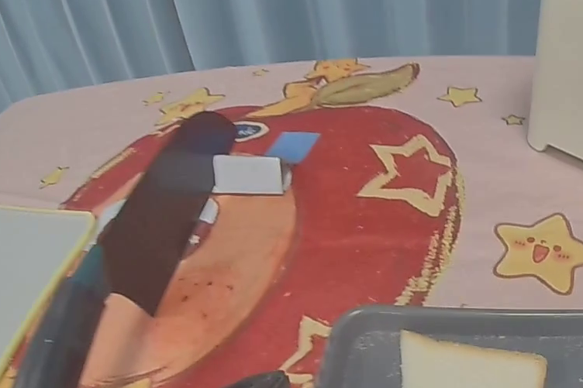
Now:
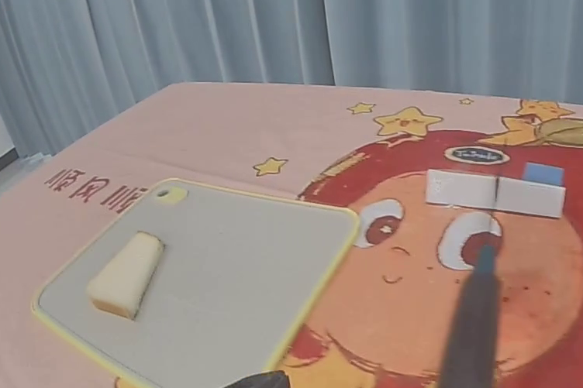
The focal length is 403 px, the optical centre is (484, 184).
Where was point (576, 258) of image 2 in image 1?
[280, 241]
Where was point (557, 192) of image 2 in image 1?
[277, 164]
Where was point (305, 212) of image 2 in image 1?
[56, 221]
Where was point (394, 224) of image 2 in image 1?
hidden
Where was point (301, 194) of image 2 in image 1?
[64, 202]
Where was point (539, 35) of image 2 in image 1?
out of view
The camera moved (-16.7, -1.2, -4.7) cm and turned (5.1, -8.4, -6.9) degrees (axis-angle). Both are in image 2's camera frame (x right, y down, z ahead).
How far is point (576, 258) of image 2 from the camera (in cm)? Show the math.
Match in image 1: (280, 241)
Lens distortion: too large to triangulate
Depth by eye: about 29.6 cm
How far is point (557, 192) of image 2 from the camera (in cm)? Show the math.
Match in image 1: (277, 164)
Lens distortion: too large to triangulate
Depth by eye: about 32.7 cm
